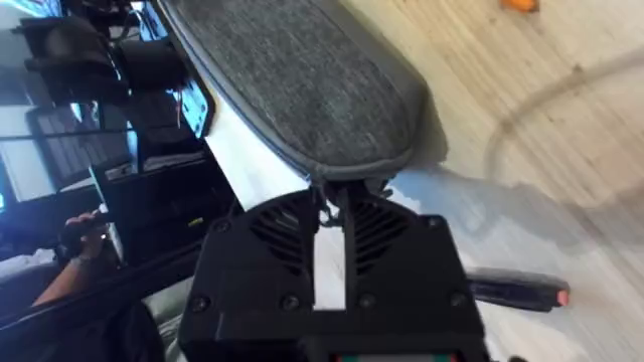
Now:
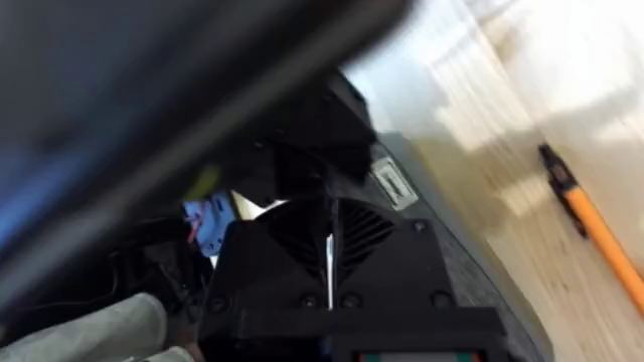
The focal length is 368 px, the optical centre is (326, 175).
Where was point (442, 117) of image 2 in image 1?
out of view
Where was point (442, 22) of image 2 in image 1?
out of view
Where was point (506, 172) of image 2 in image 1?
out of view
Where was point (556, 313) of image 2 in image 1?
[420, 34]
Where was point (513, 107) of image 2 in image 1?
out of view
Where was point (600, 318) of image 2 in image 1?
[455, 14]
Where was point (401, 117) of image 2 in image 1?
out of view
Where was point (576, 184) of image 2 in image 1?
out of view
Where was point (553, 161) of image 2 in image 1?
out of view
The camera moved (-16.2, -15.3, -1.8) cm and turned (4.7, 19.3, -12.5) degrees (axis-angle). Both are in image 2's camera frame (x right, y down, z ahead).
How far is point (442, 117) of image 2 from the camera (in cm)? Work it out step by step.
Same point in image 1: out of view, so can't triangulate
Depth by eye ≈ 28.4 cm
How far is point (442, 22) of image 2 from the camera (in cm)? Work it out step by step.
Same point in image 1: out of view, so can't triangulate
Depth by eye ≈ 28.1 cm
